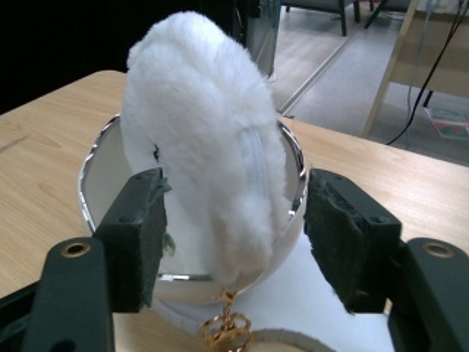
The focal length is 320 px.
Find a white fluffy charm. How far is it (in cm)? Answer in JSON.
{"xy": [198, 115], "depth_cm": 11.5}
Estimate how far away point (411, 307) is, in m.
0.065
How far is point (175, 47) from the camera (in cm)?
12.4
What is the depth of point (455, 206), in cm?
28.8
